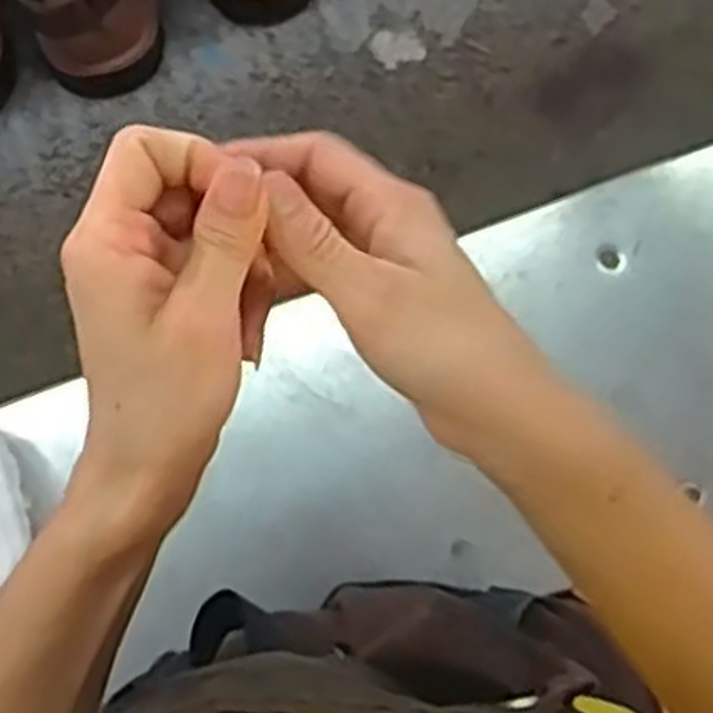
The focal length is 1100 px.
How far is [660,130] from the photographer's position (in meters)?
0.75

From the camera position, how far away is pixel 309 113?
0.75 meters

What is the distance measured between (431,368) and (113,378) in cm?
9.7

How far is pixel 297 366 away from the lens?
0.68m

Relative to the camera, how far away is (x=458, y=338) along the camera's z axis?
342 mm

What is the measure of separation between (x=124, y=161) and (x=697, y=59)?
1.811 feet

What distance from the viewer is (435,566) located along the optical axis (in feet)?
2.22

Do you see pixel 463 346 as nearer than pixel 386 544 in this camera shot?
Yes

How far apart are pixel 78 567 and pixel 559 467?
15.6cm

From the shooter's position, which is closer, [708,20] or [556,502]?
[556,502]

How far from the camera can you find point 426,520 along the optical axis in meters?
0.68

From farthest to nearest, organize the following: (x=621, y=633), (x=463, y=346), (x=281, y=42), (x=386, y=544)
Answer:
(x=281, y=42) → (x=386, y=544) → (x=621, y=633) → (x=463, y=346)

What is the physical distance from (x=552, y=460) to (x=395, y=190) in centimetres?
9.8

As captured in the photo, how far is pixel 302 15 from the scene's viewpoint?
75.9 cm

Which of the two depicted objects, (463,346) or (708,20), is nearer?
(463,346)

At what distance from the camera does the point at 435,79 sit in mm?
759

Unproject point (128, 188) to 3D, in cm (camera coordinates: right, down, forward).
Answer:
(-6.9, -5.1, 32.4)

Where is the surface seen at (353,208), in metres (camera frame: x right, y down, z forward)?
(-0.001, -0.048, 0.357)

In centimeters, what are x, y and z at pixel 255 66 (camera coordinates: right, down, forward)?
(-7.0, -20.3, 75.1)

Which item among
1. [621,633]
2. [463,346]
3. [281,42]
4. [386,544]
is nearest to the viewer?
[463,346]

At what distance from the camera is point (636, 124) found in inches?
29.52

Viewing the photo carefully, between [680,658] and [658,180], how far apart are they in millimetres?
413

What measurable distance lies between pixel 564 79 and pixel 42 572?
542mm
